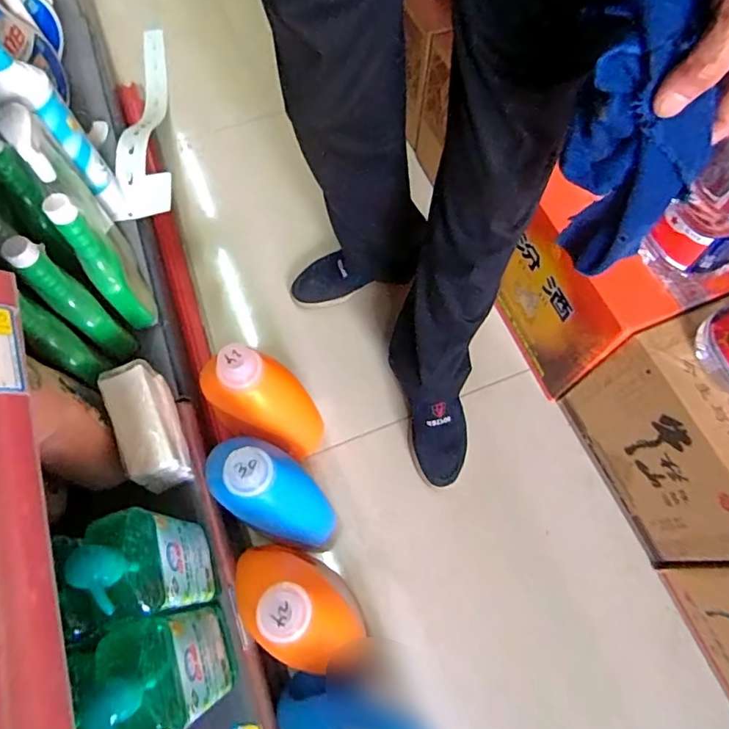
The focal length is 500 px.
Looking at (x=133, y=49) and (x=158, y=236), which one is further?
(x=133, y=49)

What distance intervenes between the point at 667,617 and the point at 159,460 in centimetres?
76.2

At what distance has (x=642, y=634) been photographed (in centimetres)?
75.0

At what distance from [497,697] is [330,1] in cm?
91.4

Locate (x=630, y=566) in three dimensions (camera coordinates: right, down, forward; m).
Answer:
(0.421, 0.318, 0.781)

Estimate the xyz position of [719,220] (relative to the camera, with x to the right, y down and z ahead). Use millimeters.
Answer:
(424, -172, 586)

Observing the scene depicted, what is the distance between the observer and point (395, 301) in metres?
0.988

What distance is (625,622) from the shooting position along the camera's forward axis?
0.763m

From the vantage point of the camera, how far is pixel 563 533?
814 mm

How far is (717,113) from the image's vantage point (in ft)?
0.980

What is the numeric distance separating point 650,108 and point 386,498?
674 mm

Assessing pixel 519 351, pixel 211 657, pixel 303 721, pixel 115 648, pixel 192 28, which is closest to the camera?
pixel 115 648

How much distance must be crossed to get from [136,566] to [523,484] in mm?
636

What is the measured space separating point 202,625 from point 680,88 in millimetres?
602

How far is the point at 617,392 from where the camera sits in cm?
72.8

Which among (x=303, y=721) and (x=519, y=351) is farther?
(x=519, y=351)

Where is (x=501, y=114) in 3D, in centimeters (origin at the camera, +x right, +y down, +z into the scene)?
(12.5, -22.8, 45.2)

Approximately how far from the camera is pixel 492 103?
1.486 feet

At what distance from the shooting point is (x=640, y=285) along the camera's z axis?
0.671 metres

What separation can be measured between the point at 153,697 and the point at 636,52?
578mm

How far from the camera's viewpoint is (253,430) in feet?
2.294

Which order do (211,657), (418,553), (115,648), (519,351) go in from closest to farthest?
(115,648) → (211,657) → (418,553) → (519,351)
